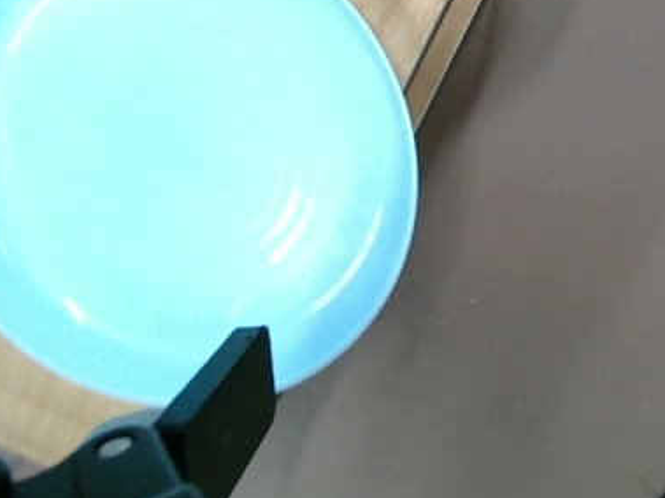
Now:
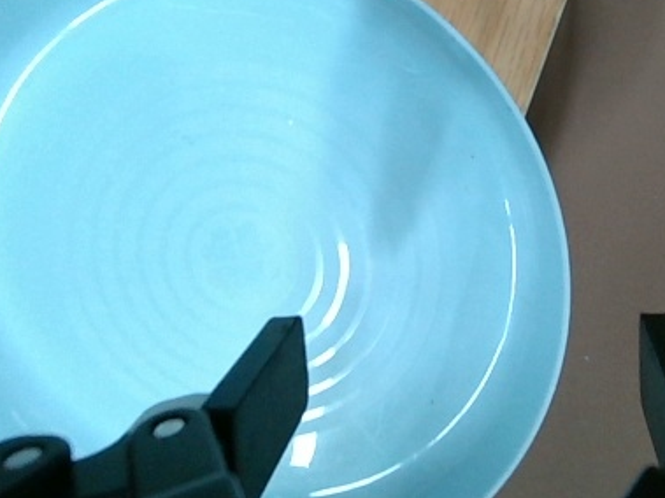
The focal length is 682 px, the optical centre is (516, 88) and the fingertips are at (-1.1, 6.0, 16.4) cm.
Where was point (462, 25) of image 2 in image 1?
[369, 7]
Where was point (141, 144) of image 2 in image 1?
[125, 61]
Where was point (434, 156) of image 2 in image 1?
[336, 98]
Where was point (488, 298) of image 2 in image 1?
[364, 210]
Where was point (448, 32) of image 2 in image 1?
[350, 11]
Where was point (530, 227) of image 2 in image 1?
[393, 156]
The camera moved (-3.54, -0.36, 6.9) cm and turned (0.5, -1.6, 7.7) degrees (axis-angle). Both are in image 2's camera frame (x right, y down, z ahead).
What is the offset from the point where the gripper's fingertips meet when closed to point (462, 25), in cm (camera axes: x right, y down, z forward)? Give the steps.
In image 1: (369, 7)
Lens distortion: small
Corrected for the turn = (369, 7) rotated by (-0.5, 1.6, -7.7) degrees = (380, 32)
Disparity in x = 380 − 462 = -82 px
Pixels from centre = 380 − 516 = -136 px
Depth = (focal length × move right − pixels from centre × move ahead) / disparity = (682 × (-3.54) − (-136) × 6.9) / (-82) = (-2414.28 − (-938.4)) / (-82) = -1475.88 / (-82) = 18.0 cm
Right of the camera = (x − centre x) × depth / focal length = (462 − 516) × 18.0 / 682 = -1.4 cm
Down from the camera = (y − centre y) × depth / focal length = (25 − 88) × 18.0 / 682 = -1.7 cm
From the fingertips = (right, down, depth) − fingertips = (-1.4, -1.7, 18.0) − (-1.1, 6.0, 16.4) = (-0.3, -7.7, 1.6) cm
If I closed now, would that point be between the fingertips? no
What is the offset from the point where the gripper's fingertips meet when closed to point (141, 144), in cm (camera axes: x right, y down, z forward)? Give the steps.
In image 1: (125, 61)
Lens distortion: small
Corrected for the turn = (125, 61) rotated by (-0.5, 1.6, -7.7) degrees = (150, 118)
Disparity in y = 118 − 144 = -26 px
Pixels from centre = 118 − 88 = 30 px
Depth = (focal length × move down − pixels from centre × move ahead) / disparity = (682 × (-0.36) − 30 × 6.9) / (-26) = (-245.52 − 207) / (-26) = -452.52 / (-26) = 17.4 cm
Right of the camera = (x − centre x) × depth / focal length = (141 − 516) × 17.4 / 682 = -9.6 cm
Down from the camera = (y − centre y) × depth / focal length = (144 − 88) × 17.4 / 682 = 1.4 cm
From the fingertips = (right, down, depth) − fingertips = (-9.6, 1.4, 17.4) − (-1.1, 6.0, 16.4) = (-8.5, -4.6, 1.0) cm
If I closed now, would that point be between the fingertips? no
